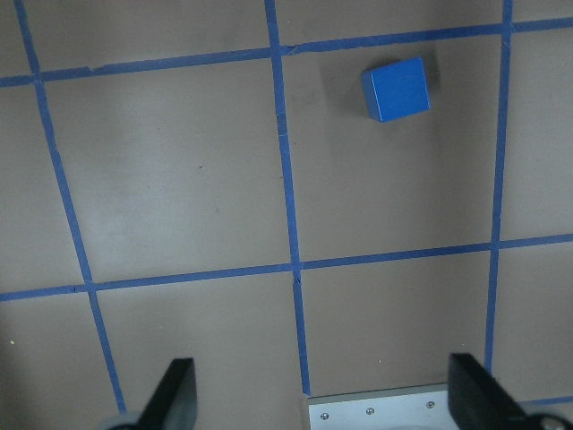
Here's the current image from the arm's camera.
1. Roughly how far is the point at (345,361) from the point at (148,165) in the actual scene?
The segment joining the point at (345,361) and the point at (148,165) has a length of 34 cm.
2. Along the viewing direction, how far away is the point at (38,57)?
The point at (38,57) has a depth from the camera of 42 cm.
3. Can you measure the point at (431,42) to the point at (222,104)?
The point at (431,42) and the point at (222,104) sit about 22 cm from each other.
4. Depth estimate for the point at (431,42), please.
The point at (431,42) lies at roughly 43 cm from the camera.
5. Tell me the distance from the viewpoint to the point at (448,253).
Relative to the camera, the point at (448,253) sits at a depth of 50 cm.
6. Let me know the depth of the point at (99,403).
The point at (99,403) appears at a camera distance of 55 cm.
